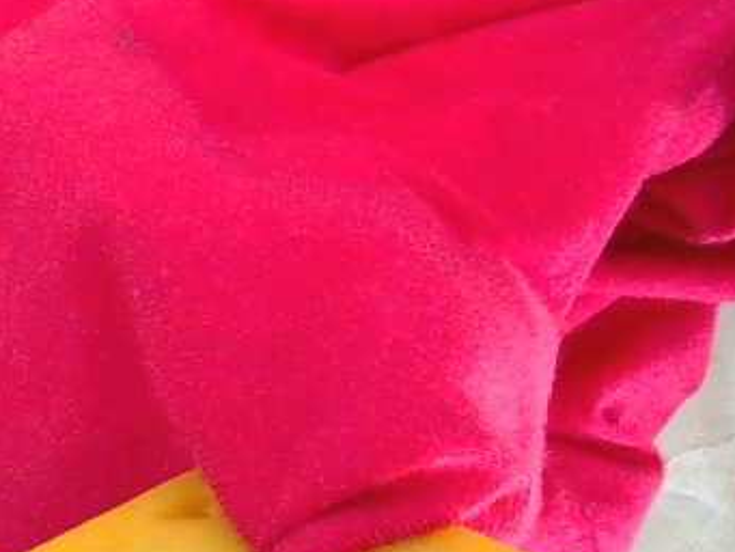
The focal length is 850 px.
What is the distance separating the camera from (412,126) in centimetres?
14.7

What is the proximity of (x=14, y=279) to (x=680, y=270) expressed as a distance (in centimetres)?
15.6

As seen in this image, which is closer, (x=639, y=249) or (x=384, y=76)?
(x=384, y=76)

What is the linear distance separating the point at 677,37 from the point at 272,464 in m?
0.121

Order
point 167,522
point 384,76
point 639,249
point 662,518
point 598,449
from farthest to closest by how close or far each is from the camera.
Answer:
1. point 662,518
2. point 598,449
3. point 639,249
4. point 384,76
5. point 167,522

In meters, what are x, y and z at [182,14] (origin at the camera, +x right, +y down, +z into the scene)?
(-0.034, -0.048, 0.150)

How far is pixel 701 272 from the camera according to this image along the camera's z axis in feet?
0.712

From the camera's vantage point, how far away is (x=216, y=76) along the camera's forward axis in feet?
0.483

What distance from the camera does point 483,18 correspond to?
16.7 cm

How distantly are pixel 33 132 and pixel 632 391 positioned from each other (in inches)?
7.06

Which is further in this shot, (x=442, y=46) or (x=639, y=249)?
(x=639, y=249)

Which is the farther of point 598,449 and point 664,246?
point 598,449

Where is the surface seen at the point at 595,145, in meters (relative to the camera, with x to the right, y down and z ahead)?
(0.038, -0.022, 0.147)

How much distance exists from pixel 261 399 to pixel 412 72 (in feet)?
0.291

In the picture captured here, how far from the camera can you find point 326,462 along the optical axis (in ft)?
0.260

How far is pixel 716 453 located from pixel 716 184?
0.132 m

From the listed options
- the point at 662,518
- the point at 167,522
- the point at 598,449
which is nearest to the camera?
the point at 167,522

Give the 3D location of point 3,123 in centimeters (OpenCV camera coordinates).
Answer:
(-6.0, -2.5, 13.2)

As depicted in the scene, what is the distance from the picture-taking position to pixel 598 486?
0.791 ft

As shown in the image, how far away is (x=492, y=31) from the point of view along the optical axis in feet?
0.534

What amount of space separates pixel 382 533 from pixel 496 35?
0.112 metres

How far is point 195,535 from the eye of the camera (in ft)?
0.245

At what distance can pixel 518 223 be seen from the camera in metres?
0.137
